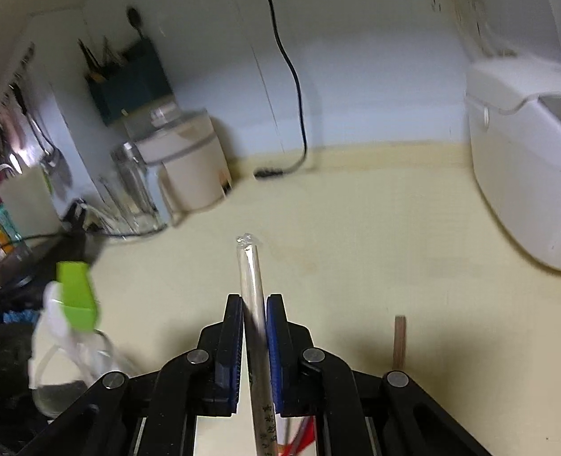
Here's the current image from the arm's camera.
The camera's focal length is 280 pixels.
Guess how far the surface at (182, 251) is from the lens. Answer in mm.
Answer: About 443 mm from the camera.
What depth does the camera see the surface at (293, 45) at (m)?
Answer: Maybe 0.435 m.
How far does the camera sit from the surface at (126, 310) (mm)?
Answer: 343 mm, roughly.
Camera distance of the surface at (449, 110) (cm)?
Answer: Approximately 41.1 cm.
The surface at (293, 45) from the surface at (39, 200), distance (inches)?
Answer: Close to 24.3 in.
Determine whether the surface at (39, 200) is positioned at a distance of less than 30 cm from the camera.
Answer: No.
